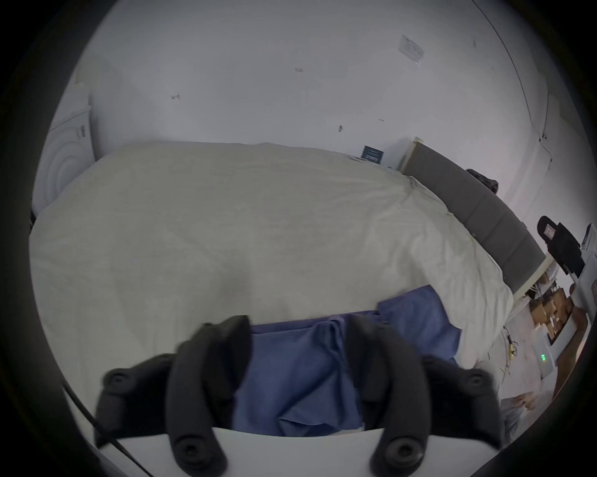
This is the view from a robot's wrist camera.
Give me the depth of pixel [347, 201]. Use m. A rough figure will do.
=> 0.55 meters
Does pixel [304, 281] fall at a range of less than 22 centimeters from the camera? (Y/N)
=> N
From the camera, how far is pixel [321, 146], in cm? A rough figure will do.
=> 100 centimeters
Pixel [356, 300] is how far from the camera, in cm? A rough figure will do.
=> 30 centimeters
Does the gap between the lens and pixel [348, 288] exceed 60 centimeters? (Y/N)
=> N
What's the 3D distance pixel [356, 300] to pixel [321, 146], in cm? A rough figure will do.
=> 99 centimeters
